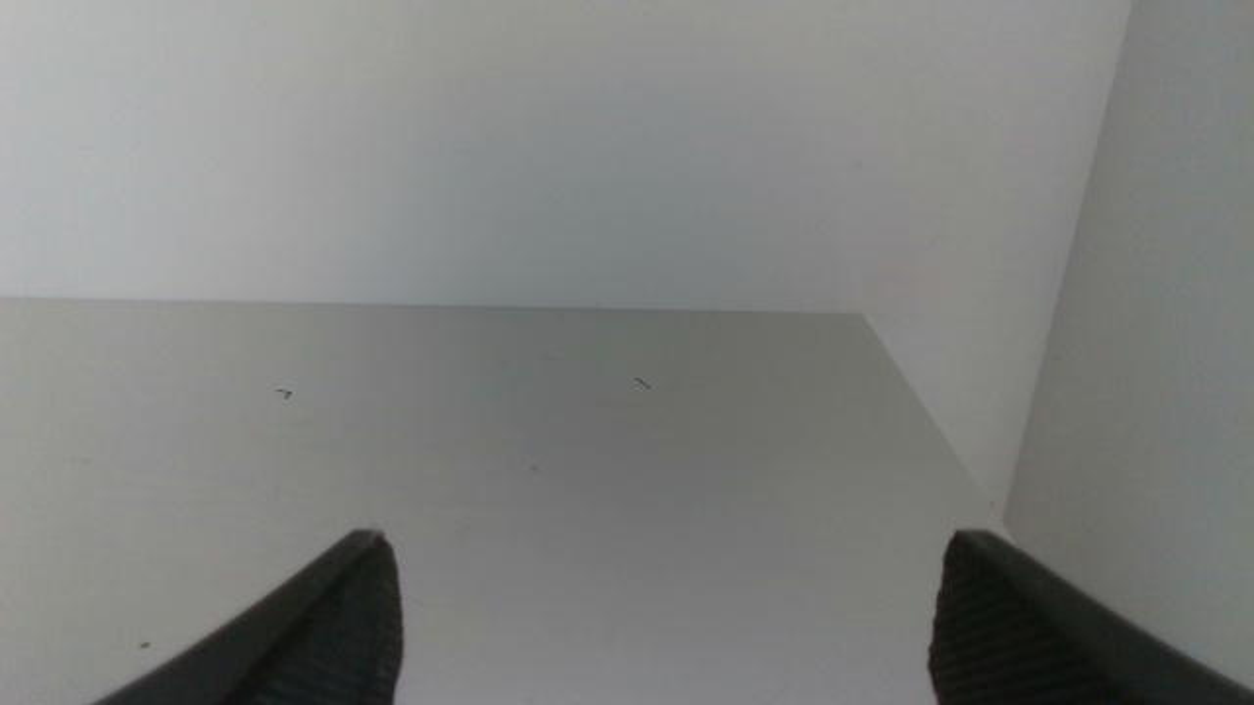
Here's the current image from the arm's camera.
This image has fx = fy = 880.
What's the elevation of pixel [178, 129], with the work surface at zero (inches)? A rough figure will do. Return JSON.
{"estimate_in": 5}

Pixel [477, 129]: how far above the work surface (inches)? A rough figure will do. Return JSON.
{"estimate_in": 5}

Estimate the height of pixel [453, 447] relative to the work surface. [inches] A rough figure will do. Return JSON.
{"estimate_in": 0}

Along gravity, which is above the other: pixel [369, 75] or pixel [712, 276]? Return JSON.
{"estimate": "pixel [369, 75]"}

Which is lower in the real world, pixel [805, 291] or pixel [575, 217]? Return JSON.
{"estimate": "pixel [805, 291]"}

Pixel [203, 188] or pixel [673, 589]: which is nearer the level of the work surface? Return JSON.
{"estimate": "pixel [673, 589]"}

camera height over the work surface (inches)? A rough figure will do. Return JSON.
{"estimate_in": 10}

